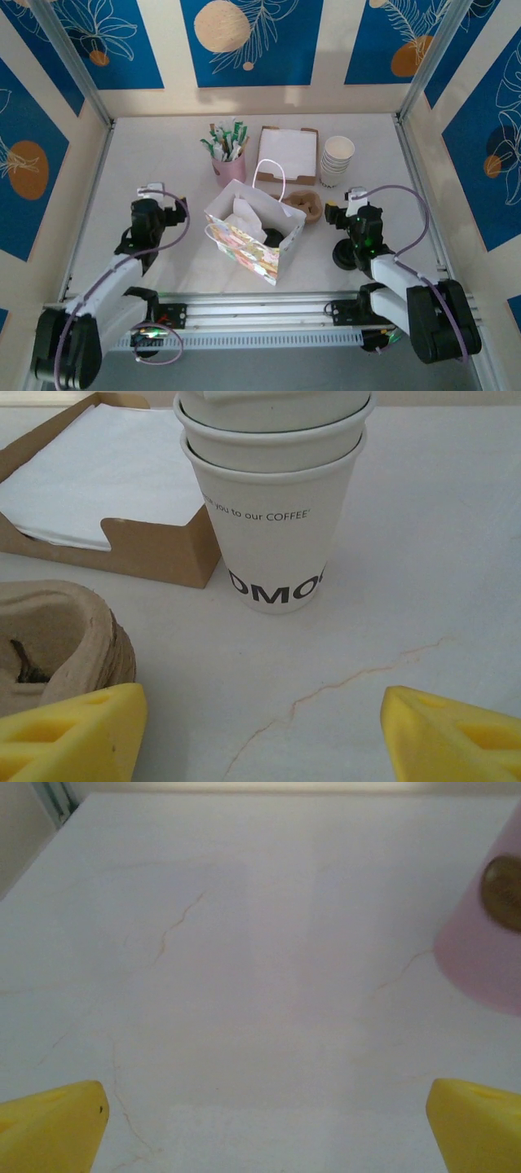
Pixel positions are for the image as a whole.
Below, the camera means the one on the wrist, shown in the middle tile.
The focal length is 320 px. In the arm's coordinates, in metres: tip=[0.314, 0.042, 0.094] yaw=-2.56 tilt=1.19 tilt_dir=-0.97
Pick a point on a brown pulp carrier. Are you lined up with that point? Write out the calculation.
Brown pulp carrier: pixel (57, 635)
Going straight down, the gripper lands at: (270, 766)
Gap right in the image ≈ -0.094 m
Gap up in the image ≈ 0.039 m
Image right, in the arm's axes = (cos(yaw), sin(yaw)) = (cos(-2.56), sin(-2.56)) = (-0.836, -0.549)
Image up, in the arm's axes = (-sin(yaw), cos(yaw)) = (0.549, -0.836)
Move = gap right × image right + gap up × image up = -0.094 × (-0.836, -0.549) + 0.039 × (0.549, -0.836) = (0.100, 0.019) m
Goal = tip + move = (0.314, 0.042) + (0.100, 0.019) = (0.414, 0.061) m
Distance to move = √(0.100² + 0.019²) = 0.102 m
Lined up (within 0.02 m)? 0.102 ≥ 0.02, so no
